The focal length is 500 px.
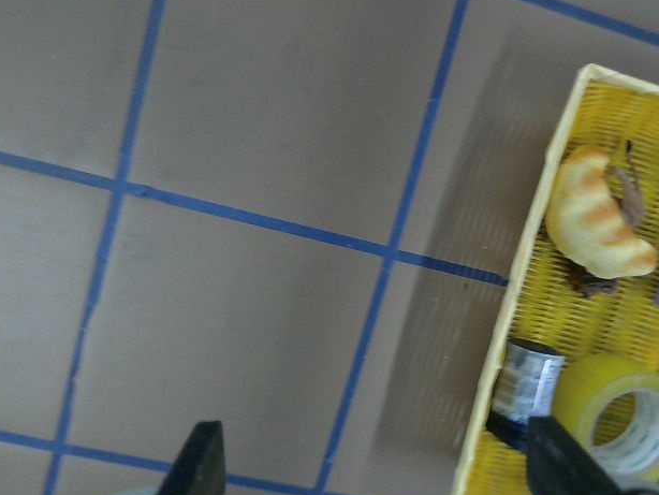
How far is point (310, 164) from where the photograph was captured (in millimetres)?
424

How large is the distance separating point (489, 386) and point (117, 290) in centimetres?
33.0

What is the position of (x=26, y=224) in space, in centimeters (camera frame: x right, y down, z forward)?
(-25.0, -1.9, 41.3)

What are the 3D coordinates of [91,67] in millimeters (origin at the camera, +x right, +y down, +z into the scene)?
(-189, -144, 398)

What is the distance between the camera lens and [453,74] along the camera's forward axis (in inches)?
16.58

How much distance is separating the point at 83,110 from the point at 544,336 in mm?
452

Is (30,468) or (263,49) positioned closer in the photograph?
(263,49)

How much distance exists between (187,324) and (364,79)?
0.260 metres

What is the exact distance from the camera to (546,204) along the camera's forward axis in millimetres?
415

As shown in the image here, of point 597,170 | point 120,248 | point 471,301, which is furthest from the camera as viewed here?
point 471,301

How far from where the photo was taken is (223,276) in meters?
0.433

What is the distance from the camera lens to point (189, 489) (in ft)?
0.366

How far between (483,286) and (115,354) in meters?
0.334

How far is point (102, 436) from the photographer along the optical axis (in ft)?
1.463

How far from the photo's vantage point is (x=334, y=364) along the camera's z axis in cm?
45.3

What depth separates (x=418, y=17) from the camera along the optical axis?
1.350 feet

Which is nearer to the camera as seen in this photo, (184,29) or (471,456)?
(184,29)

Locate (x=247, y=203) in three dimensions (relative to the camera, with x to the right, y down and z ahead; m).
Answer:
(-0.070, -0.038, 0.425)

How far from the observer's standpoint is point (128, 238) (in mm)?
421

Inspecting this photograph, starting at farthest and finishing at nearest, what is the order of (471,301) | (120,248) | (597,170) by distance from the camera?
(471,301)
(120,248)
(597,170)

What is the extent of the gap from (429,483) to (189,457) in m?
0.420

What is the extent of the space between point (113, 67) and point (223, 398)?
29.6 cm

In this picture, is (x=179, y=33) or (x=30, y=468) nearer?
(x=179, y=33)
